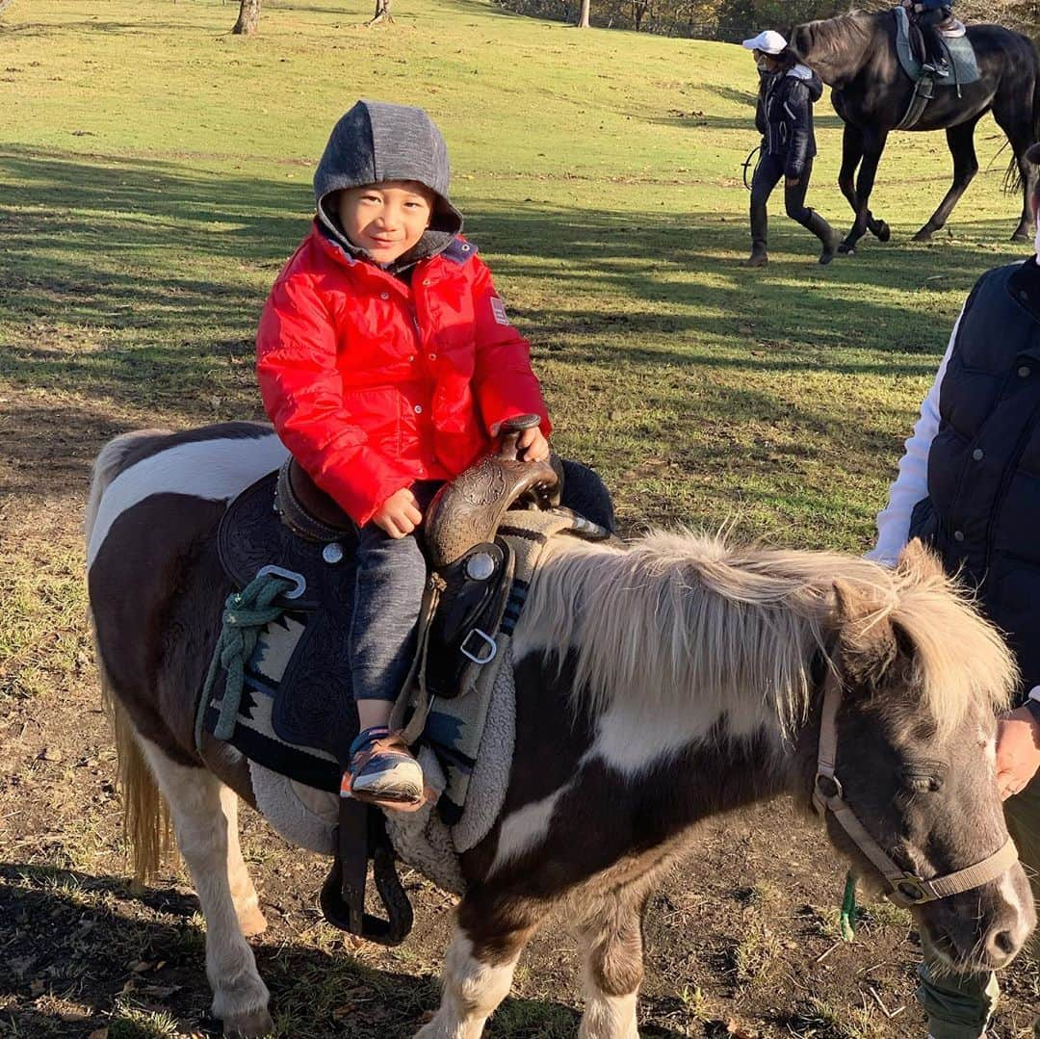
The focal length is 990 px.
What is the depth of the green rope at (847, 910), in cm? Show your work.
Endpoints: (848, 872), (847, 941)
True size ≈ 14.9 cm
Size in the image = √((848 − 847)² + (941 − 872)²) = 69 px
Distance from the camera = focal length × true size / size in the image = 990 × 14.9 / 69 = 213.8 cm
